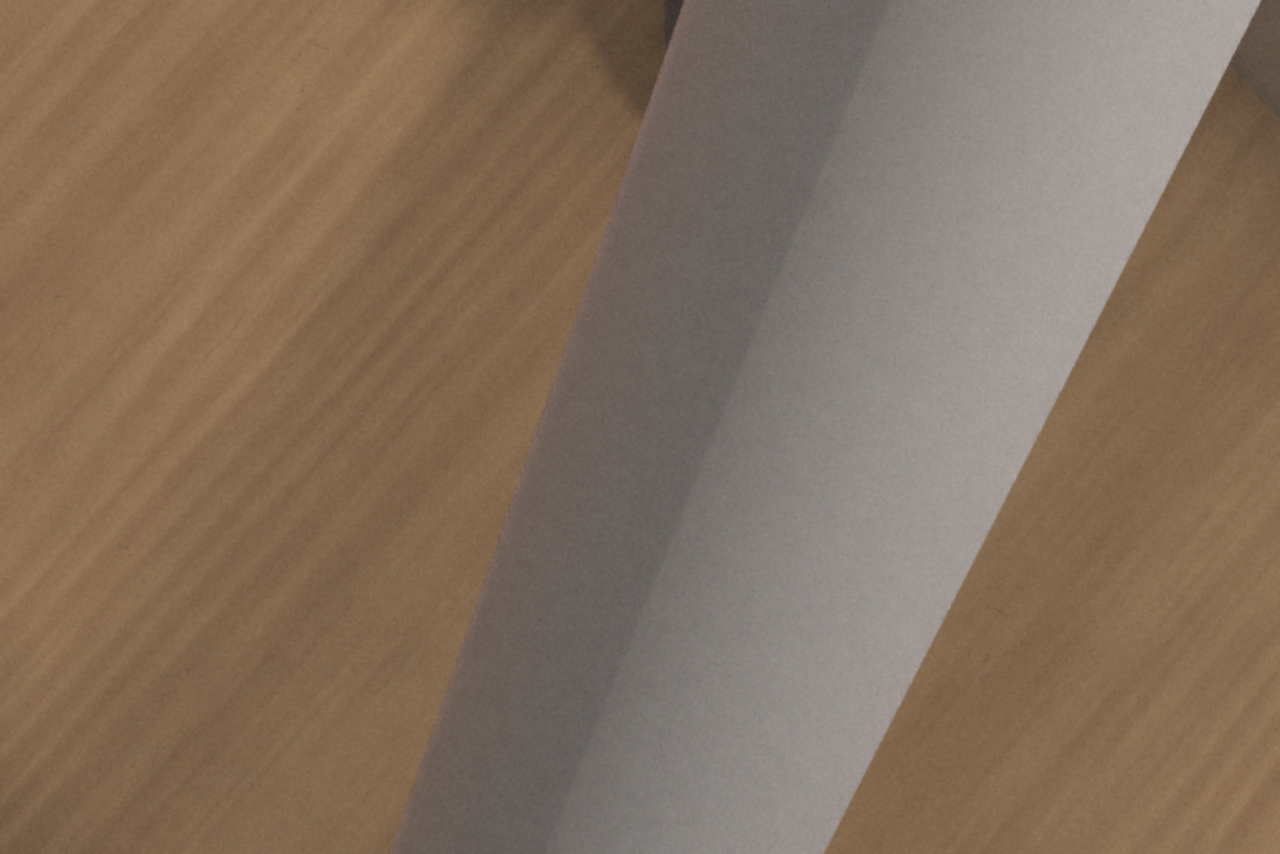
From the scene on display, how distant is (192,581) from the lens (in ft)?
1.950

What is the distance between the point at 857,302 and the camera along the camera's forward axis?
27.8 cm

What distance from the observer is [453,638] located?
0.593m

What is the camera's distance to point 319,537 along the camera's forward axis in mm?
597

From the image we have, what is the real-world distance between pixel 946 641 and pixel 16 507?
0.739 feet

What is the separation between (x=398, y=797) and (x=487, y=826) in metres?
0.243

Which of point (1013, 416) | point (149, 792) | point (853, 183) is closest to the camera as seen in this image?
point (853, 183)

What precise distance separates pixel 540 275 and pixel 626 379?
310mm

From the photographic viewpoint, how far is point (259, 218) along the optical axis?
61.1 cm

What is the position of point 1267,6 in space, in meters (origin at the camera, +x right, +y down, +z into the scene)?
(0.147, -0.098, 0.581)

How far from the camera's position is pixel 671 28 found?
1.928ft

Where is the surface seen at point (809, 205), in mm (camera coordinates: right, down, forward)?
(19, -24, 273)

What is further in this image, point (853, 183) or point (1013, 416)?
point (1013, 416)

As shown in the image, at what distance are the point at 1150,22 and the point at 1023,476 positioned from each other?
1.151 feet

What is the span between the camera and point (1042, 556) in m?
0.597

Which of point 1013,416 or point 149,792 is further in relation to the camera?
point 149,792

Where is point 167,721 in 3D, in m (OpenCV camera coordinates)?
(-0.112, 0.070, 0.589)

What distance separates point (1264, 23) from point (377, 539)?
0.244 meters

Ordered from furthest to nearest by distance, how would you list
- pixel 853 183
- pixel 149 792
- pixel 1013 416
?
pixel 149 792, pixel 1013 416, pixel 853 183

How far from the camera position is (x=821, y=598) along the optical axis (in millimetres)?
307

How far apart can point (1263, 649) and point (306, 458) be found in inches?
9.21

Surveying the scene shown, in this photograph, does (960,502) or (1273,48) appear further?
(1273,48)

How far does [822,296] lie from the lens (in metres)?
0.279
